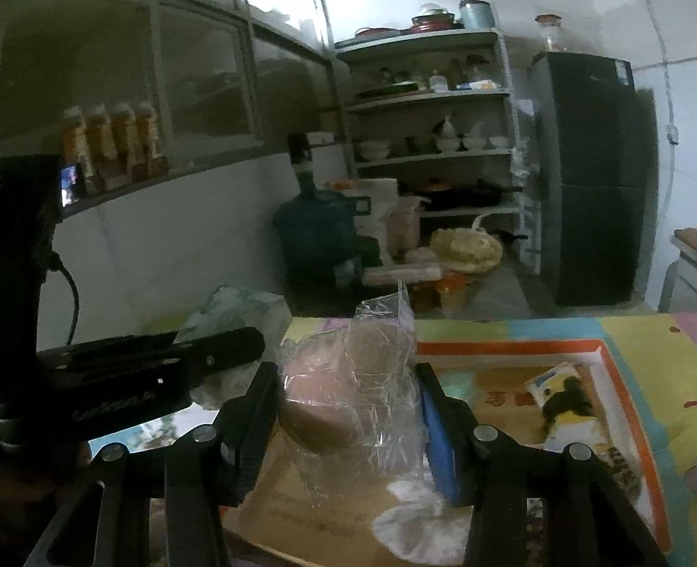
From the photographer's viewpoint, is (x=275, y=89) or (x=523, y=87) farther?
(x=523, y=87)

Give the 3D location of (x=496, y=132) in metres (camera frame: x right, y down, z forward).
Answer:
(0.927, -0.947, 1.745)

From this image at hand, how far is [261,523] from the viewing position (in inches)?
7.34

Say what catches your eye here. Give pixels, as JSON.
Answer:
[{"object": "clear bag", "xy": [355, 400]}]

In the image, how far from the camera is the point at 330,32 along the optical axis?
1.803 metres

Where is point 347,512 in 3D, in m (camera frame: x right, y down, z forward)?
(-0.001, 0.163, 0.191)

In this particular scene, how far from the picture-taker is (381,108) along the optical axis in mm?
1785

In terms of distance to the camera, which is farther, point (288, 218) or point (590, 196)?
point (590, 196)

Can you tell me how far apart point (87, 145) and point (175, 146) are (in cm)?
25.2

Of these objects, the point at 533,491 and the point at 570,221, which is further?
the point at 570,221

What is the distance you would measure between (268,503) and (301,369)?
171 millimetres

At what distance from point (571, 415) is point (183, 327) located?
0.272 metres

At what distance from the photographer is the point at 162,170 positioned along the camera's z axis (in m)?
0.611

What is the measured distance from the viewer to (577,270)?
156.5 cm

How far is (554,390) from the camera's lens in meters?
0.218

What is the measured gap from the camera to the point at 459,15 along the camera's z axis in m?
1.391

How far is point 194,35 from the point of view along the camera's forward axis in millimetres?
746

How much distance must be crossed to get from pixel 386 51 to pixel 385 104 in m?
0.413
